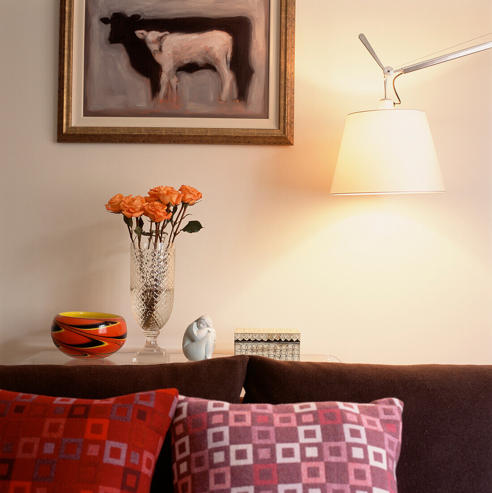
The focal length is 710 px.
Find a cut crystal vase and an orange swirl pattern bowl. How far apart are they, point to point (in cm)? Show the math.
Cut crystal vase: at (151, 294), depth ≈ 186.5 cm
Orange swirl pattern bowl: at (88, 334), depth ≈ 177.7 cm
Difference in the image plane ≈ 17.5 cm
Depth difference = 186.5 - 177.7 = 8.8 cm
Total distance = √(difference in the image plane² + depth difference²) = √(17.5² + 8.8²) = 19.6 cm
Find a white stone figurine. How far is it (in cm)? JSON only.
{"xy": [199, 339], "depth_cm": 179.6}
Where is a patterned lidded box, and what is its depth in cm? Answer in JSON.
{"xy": [268, 343], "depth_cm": 181.3}
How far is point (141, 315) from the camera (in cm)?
188.1
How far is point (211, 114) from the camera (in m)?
2.02
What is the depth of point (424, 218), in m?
2.03
